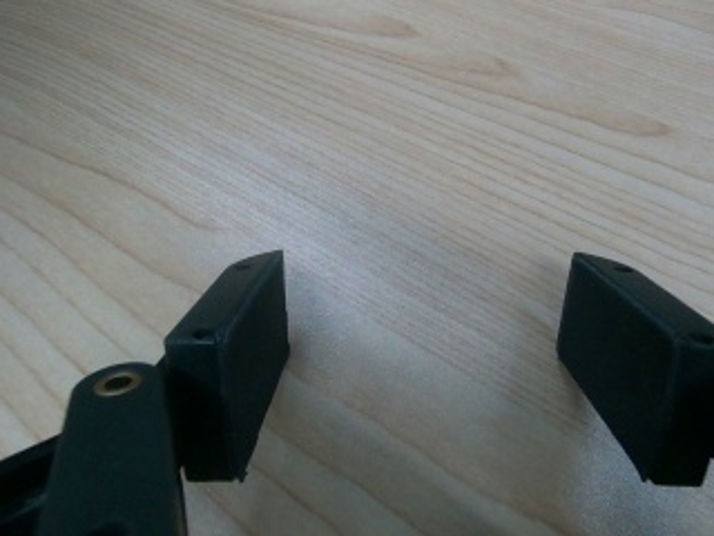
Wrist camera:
> the camera and the point at (605,175) less than 3 in apart? (Y/N)
N
> Which is the closer of the two, the point at (648,188) or the point at (3,423)?
point at (3,423)
> From where the camera stands, is the point at (108,202) or the point at (168,79) closer?
point at (108,202)
> What's the camera's distance to the point at (371,311) in inches? Digits only.
4.5
> How far does the point at (442,405) lie from the point of view of this shot in inches? Digits only.
4.0
